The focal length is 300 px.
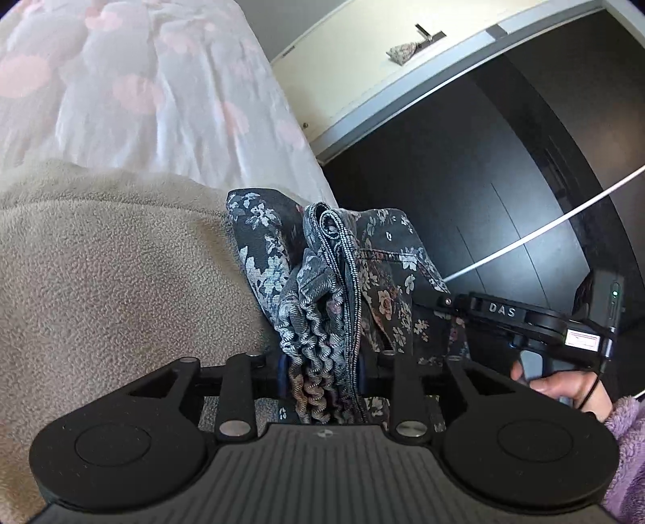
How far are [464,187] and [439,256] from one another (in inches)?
12.99

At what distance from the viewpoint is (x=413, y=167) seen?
1.322 m

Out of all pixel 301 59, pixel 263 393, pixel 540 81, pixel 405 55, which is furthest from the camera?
pixel 301 59

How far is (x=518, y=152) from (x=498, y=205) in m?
0.269

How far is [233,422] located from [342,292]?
0.274 feet

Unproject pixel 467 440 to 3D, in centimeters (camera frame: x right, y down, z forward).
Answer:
(3.1, 3.7, 5.3)

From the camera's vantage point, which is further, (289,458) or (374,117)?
(374,117)

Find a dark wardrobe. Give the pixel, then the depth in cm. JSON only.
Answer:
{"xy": [483, 181], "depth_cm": 114.1}

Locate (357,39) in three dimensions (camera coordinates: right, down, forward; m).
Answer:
(0.189, -1.360, 1.386)

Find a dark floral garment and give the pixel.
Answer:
(322, 282)

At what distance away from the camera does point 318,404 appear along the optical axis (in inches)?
4.87

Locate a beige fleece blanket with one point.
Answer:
[120,262]

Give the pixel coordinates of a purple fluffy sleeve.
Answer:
[629, 443]

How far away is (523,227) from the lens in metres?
1.048

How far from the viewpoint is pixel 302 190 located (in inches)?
16.02

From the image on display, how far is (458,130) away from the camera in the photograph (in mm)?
1190

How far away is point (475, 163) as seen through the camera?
1160 mm

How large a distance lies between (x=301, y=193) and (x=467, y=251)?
1.016 m

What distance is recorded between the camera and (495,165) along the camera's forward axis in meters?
1.107

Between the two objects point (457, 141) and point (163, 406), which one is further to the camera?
point (457, 141)

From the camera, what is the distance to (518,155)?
1.046 metres
